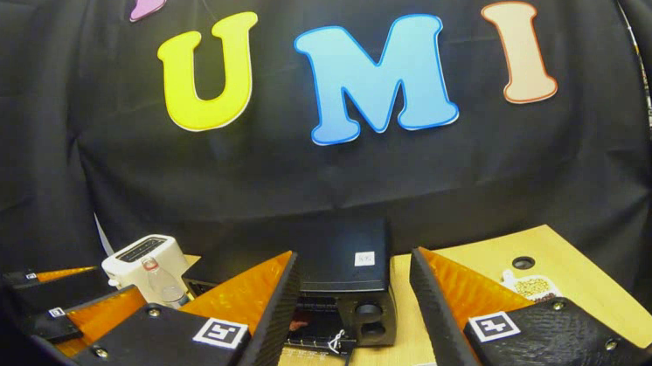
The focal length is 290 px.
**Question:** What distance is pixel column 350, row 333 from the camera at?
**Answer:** ~366 millimeters

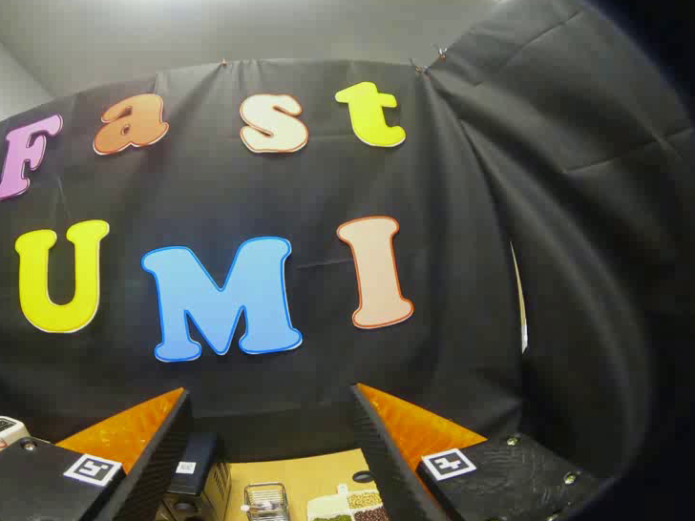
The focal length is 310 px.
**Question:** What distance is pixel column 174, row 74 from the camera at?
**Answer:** ~669 millimeters

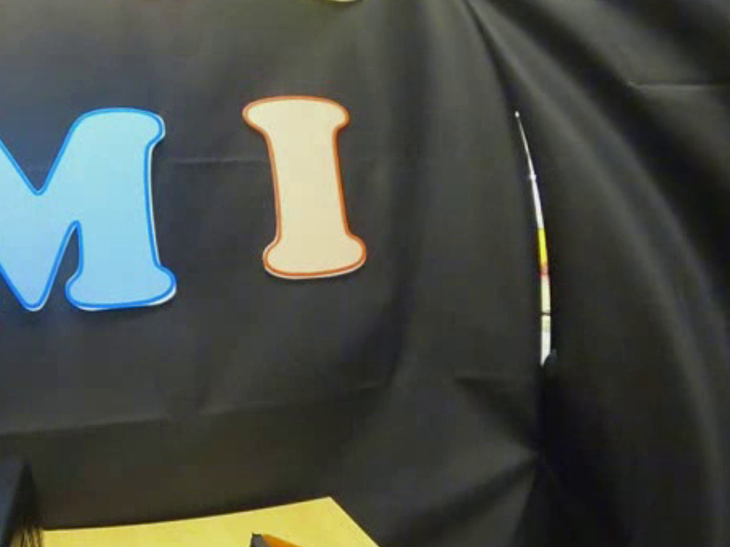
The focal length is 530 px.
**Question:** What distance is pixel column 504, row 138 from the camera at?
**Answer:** ~849 millimeters

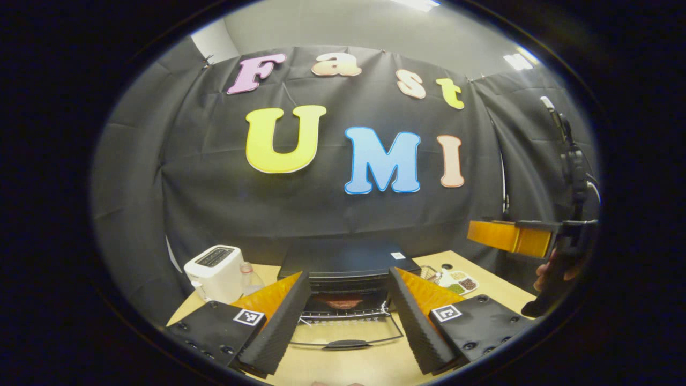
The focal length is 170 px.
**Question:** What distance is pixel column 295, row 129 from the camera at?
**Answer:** ~649 millimeters

